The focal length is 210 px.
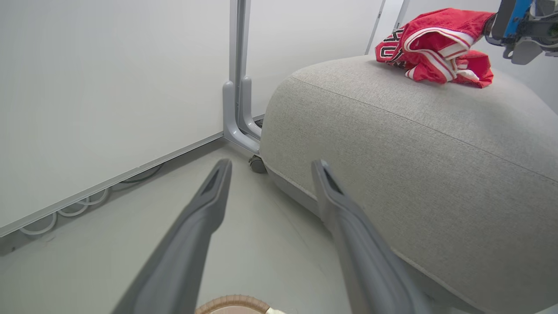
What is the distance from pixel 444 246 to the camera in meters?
0.304

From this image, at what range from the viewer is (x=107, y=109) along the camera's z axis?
1.352 feet

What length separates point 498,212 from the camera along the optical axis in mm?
250

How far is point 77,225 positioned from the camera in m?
0.460

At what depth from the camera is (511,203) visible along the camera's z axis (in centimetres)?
24.2

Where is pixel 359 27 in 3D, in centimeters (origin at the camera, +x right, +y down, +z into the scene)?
(44.7, -67.4, 114.6)

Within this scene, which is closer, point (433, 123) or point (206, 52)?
point (433, 123)

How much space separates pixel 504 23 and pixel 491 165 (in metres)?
0.191

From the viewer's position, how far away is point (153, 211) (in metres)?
0.517

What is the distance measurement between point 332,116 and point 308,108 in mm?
51

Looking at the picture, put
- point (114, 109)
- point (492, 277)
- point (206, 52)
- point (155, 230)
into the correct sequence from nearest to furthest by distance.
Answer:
point (492, 277)
point (114, 109)
point (155, 230)
point (206, 52)

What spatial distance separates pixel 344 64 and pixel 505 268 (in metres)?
0.429

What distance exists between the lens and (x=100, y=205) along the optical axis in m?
0.511

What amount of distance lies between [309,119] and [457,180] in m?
0.238

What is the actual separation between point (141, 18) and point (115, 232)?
0.448 meters

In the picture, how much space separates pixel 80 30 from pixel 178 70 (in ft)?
0.615

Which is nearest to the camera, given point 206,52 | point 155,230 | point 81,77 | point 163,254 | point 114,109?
point 163,254

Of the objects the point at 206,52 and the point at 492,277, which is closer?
the point at 492,277

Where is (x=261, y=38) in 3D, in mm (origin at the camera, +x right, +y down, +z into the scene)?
(-50, -346, 653)

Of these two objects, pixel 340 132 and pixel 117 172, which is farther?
pixel 117 172

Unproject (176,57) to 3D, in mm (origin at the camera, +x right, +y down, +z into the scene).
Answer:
(-227, -210, 475)

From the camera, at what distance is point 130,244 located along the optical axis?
441 millimetres

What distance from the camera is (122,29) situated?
0.372 metres
